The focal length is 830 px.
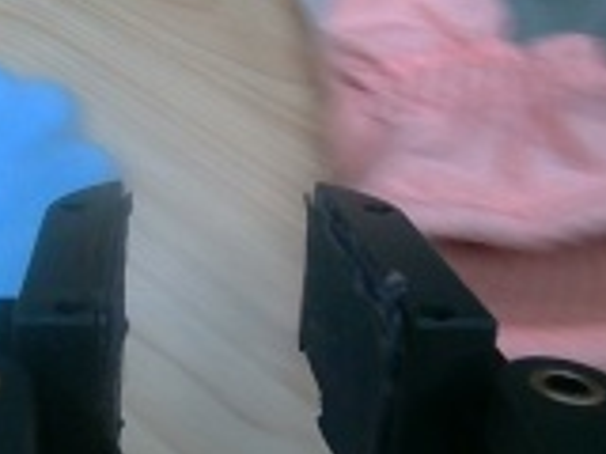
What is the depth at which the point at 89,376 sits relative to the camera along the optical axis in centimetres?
7.4

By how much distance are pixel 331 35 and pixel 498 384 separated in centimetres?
14.6

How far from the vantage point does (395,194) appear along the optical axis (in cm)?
16.6

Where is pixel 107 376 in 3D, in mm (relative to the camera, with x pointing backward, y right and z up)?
(-75, -18, -14)

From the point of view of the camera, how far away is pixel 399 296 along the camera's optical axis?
81 millimetres

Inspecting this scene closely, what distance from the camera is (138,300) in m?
0.19

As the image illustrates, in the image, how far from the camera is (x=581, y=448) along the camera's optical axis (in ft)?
0.23

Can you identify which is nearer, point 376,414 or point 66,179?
point 376,414

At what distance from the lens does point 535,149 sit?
17.2 centimetres

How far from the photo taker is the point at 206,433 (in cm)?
18.0

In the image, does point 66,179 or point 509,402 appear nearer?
point 509,402

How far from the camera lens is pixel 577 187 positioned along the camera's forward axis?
0.547ft

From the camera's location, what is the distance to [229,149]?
22.0cm

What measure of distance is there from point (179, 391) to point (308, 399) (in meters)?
0.03

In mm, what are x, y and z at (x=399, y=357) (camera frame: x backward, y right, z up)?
(-79, 8, -12)

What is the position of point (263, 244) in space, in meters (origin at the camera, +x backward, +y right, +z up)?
(-0.208, -0.011, -0.004)

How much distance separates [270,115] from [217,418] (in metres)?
0.09

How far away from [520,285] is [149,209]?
0.286ft

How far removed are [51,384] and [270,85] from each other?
0.563 ft

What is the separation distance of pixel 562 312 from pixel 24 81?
143 mm
